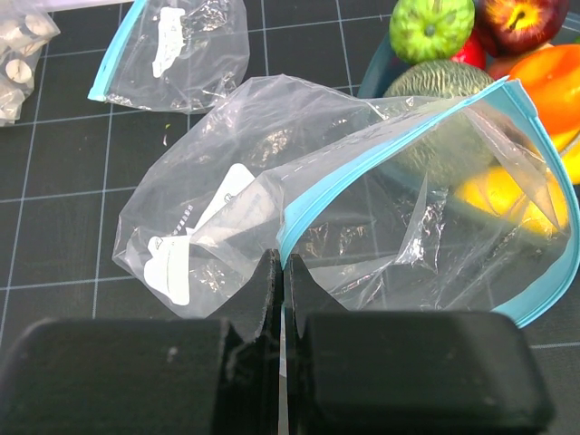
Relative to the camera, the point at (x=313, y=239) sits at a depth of 221 millimetres.
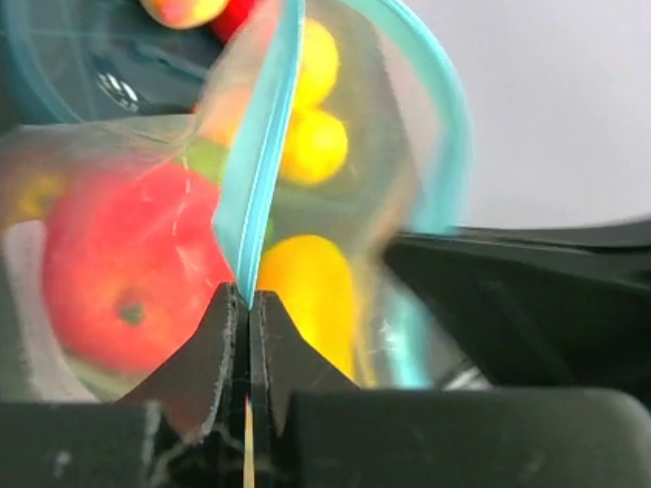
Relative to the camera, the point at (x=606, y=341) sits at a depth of 209 millimetres.
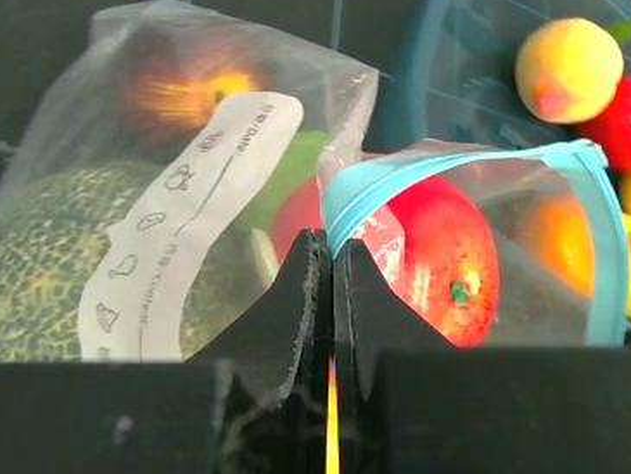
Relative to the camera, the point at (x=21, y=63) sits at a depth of 343 millimetres.
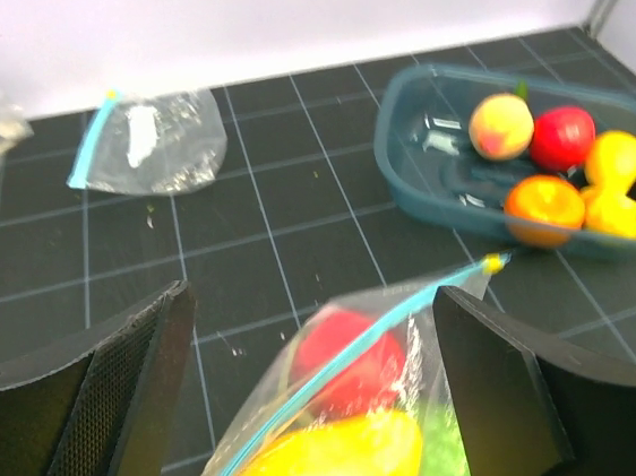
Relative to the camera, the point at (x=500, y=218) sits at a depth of 455 millimetres.
